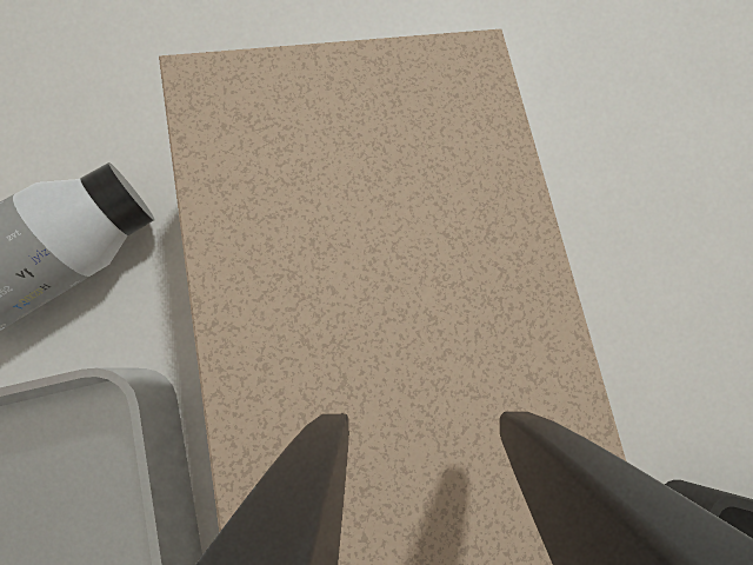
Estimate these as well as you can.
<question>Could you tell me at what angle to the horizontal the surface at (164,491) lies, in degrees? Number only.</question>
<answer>90</answer>
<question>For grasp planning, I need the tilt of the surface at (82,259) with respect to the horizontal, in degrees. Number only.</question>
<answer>69</answer>
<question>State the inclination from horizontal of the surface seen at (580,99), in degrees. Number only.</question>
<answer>0</answer>
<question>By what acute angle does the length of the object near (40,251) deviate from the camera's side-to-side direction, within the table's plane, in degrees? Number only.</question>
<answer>37</answer>
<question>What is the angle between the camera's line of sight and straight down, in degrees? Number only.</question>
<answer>14</answer>
